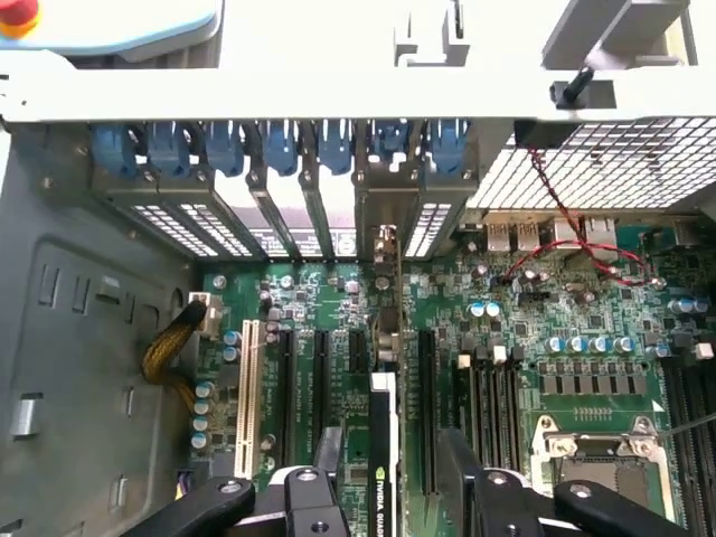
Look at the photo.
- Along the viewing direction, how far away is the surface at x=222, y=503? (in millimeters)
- 89 millimeters
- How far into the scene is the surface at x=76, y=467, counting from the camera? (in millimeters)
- 164 millimeters
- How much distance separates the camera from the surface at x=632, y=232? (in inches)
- 10.5 inches
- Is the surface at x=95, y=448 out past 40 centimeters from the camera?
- No
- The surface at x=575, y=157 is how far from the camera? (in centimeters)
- 18.5 centimeters
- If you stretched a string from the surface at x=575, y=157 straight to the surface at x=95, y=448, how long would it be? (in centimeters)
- 23.1 centimeters
